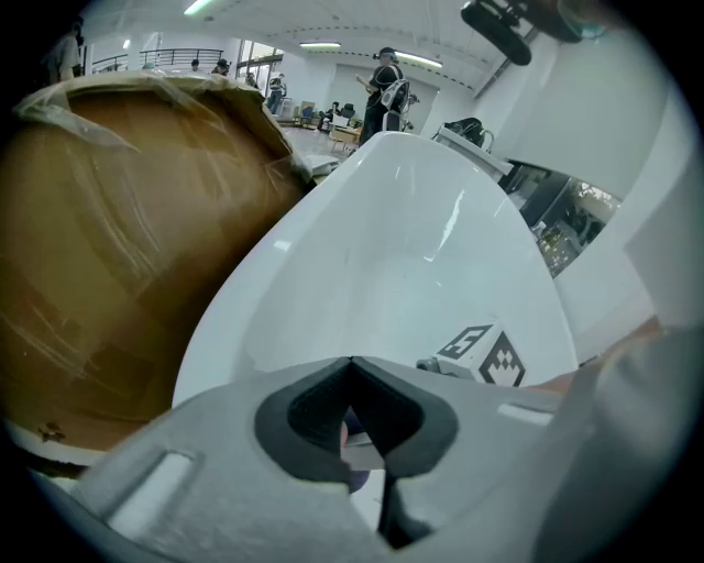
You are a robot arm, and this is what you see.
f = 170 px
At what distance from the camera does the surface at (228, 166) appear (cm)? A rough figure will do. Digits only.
13
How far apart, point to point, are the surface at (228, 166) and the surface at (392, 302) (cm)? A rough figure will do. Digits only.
66
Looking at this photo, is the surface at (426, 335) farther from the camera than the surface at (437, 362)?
yes
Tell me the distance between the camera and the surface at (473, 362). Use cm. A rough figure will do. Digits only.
10
